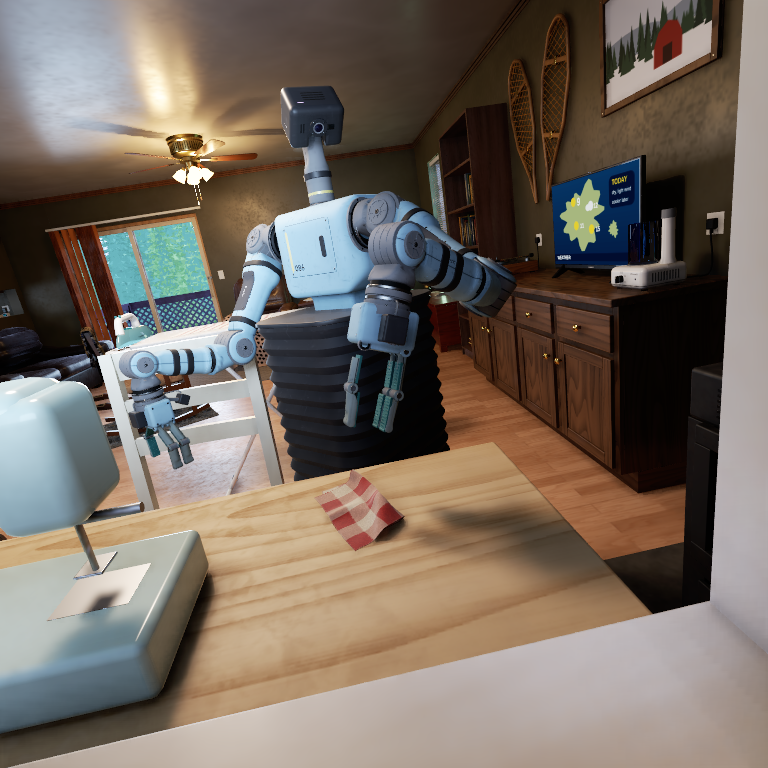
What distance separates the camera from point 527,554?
49.3 cm

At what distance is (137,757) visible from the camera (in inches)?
3.82

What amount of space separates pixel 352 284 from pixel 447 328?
12.070ft

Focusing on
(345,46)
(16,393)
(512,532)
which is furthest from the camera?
(345,46)

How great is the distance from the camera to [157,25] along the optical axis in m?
2.384

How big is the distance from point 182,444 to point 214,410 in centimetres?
312.8

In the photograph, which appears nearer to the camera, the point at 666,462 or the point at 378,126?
the point at 666,462

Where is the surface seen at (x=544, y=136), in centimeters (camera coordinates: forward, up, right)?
(272.0, 149.1, 96.7)

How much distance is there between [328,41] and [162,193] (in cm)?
399.6

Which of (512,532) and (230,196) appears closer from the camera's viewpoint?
(512,532)

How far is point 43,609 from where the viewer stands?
43.9 cm

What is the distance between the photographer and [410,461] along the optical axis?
2.459 ft

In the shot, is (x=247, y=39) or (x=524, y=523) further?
(x=247, y=39)

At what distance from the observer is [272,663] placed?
0.409 metres

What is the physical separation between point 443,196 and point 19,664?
5.451 meters

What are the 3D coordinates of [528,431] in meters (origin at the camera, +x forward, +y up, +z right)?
(2.553, -0.269, 0.817)

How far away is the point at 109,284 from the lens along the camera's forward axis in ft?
19.959

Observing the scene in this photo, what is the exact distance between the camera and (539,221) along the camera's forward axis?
3.033 metres

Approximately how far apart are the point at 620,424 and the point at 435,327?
10.198ft

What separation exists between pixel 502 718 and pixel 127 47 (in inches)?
136.85

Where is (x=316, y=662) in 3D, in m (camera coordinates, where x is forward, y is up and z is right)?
(0.403, -0.249, -0.060)

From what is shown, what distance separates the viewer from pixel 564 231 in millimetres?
2381

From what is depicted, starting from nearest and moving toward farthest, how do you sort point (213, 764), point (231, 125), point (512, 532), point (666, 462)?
point (213, 764) < point (512, 532) < point (666, 462) < point (231, 125)
